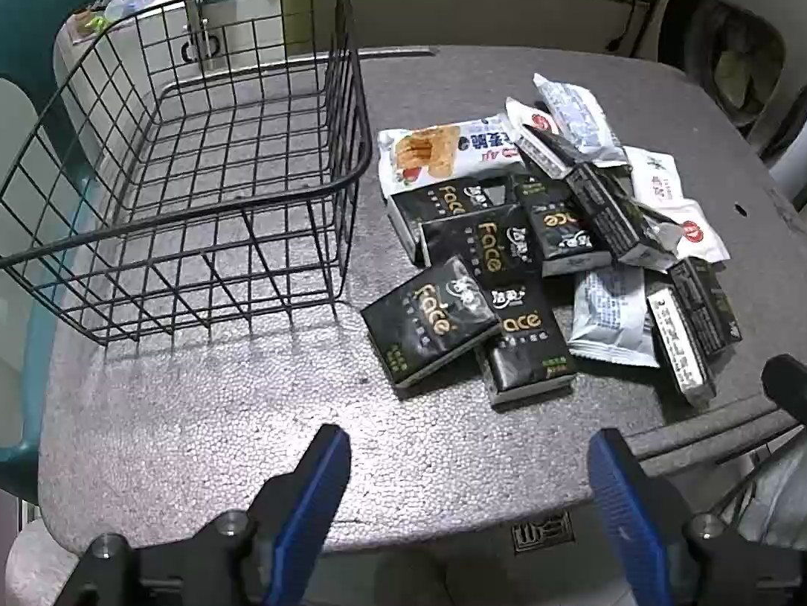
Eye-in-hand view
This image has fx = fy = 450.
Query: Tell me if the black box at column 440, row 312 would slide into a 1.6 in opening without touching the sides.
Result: no
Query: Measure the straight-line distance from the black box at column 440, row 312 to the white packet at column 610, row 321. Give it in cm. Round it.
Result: 10 cm
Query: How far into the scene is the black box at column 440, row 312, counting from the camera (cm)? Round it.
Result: 25 cm
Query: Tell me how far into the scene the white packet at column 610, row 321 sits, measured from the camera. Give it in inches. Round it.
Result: 10 in
